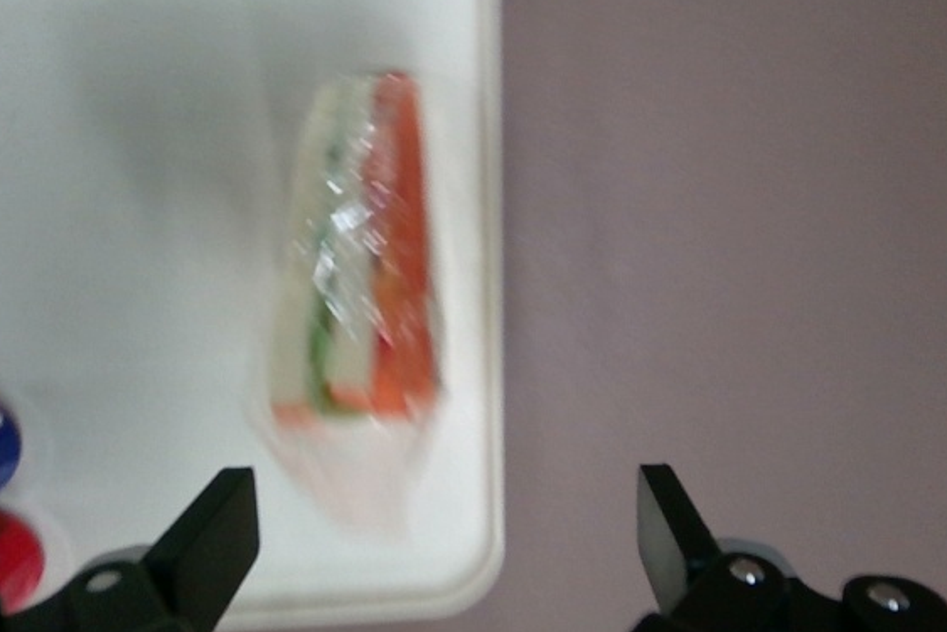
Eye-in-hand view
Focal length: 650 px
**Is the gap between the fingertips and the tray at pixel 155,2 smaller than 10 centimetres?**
No

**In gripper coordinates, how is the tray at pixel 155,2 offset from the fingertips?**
12.9 centimetres to the left; 13.9 centimetres up; 12.6 centimetres forward

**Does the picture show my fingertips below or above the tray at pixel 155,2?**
Below

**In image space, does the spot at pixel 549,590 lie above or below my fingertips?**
Below

